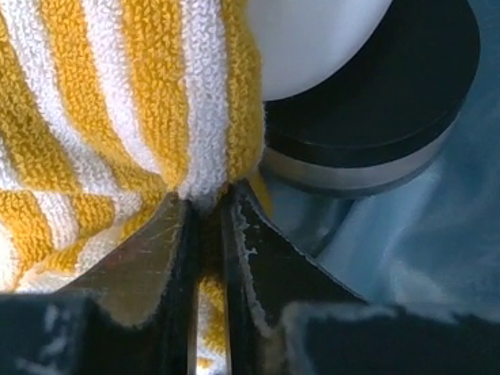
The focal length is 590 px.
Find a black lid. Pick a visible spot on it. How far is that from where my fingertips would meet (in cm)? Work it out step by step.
Where the fingertips would meet: at (214, 183), depth ~ 14.9 cm
Black lid: at (362, 57), depth ~ 13.4 cm
Ahead = object depth - fingertip depth = 13.4 - 14.9 = -1.5 cm
Right of the fingertips ~ 3.4 cm
Down from the fingertips ~ -3.0 cm
Total distance = sqrt(ahead**2 + right**2 + down**2) = sqrt((-1.5)**2 + 3.4**2 + (-3.0)**2) = 4.8 cm
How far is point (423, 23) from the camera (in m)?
0.135
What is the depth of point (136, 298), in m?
0.073
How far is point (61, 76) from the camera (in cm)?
11.4
